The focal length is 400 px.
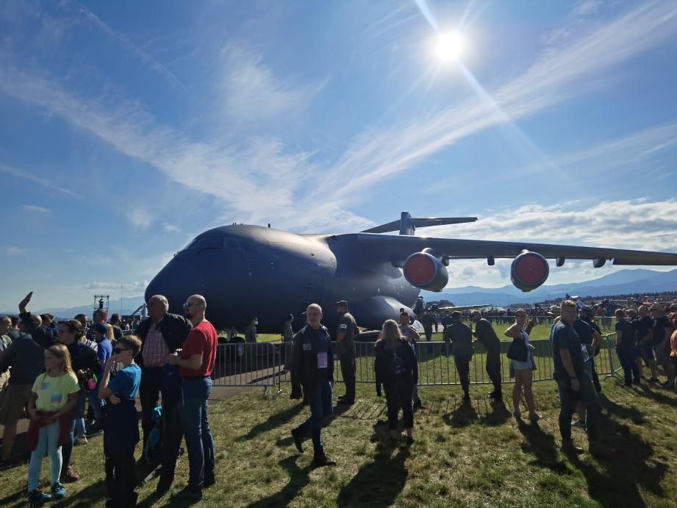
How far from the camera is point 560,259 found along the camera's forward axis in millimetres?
16378

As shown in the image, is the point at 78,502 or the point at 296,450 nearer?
the point at 78,502

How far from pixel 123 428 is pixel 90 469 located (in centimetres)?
194

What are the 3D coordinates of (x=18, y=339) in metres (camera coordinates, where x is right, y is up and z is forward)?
(-4.38, -1.17, 5.43)

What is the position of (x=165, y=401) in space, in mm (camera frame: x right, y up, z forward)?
(-1921, -1640, 4386)

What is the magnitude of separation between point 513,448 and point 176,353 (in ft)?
14.9

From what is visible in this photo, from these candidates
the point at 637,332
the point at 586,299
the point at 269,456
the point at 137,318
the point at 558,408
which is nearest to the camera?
the point at 269,456

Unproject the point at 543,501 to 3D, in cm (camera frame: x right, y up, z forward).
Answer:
(207, -249, 396)

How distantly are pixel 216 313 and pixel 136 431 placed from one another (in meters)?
7.64

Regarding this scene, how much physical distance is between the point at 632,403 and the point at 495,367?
2494mm

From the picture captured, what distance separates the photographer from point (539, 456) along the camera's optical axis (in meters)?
5.03

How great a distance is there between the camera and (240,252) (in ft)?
39.3

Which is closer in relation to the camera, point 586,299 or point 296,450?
point 296,450

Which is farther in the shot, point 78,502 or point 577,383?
point 577,383

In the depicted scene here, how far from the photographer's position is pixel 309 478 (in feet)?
15.0

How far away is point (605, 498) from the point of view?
395cm

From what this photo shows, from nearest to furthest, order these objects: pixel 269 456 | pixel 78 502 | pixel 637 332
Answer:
pixel 78 502 < pixel 269 456 < pixel 637 332

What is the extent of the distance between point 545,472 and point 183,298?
354 inches

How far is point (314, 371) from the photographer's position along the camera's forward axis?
4977 mm

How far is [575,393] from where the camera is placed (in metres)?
5.43

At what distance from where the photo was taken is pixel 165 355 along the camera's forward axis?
4.48 metres

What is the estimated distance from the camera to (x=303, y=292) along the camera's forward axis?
1329 centimetres

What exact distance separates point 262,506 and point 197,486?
752 millimetres
